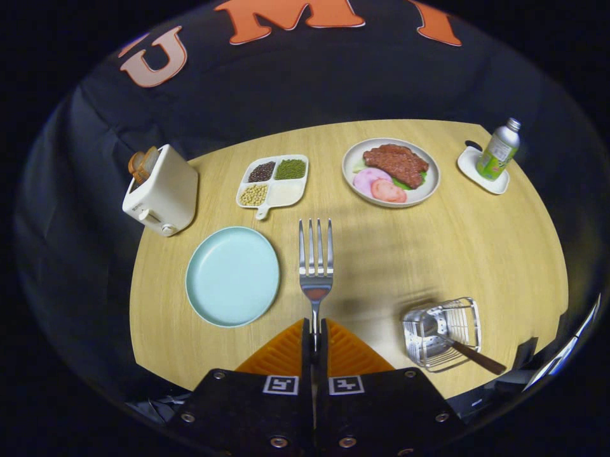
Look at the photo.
**Question:** How far is the surface at (243, 296) from where the picture was taken?
A: 13.3 inches B: 8.1 inches C: 4.9 inches
**Answer:** A

**Question:** If you measured straight from the pale blue plate at pixel (232, 276) to the divided tray at pixel (274, 183) with a ruler, what would you get?
A: 2.4 inches B: 4.8 inches C: 9.4 inches
**Answer:** C

**Question:** If I drew a straight line from the wooden table at pixel (413, 254) to the fork at pixel (316, 289), how long would it be?
A: 3.6 inches B: 14.5 inches C: 9.1 inches D: 5.7 inches
**Answer:** C

**Question:** Is it the case that the divided tray at pixel (274, 183) lies farther from the camera than the pale blue plate at pixel (232, 276)?
A: No B: Yes
**Answer:** B

**Question:** So how far away from us is the toaster at pixel (162, 190) in this picture?
A: 14.3 inches B: 9.1 inches C: 35.4 inches D: 22.5 inches
**Answer:** A

**Question:** How far back from the lens is the fork at pixel (316, 289)?
A: 10.2 inches B: 31.7 inches C: 18.0 inches D: 5.8 inches
**Answer:** D

